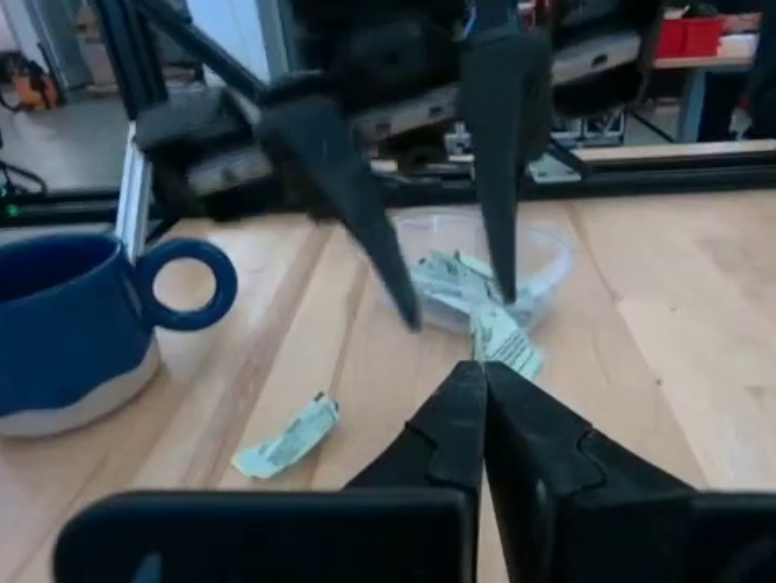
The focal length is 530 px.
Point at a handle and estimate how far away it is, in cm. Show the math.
Pixel: (182, 248)
Edges: (186, 238), (186, 329)
Apparent size = 329 - 238 = 91 px
Physical size ≈ 6.0 cm
Distance = focal length × physical size / apparent size = 530 × 6.0 / 91 = 34.9 cm
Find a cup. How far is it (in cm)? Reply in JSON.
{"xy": [36, 315], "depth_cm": 26.6}
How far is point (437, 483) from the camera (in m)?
0.059
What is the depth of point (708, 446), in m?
0.262
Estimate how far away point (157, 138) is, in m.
0.176
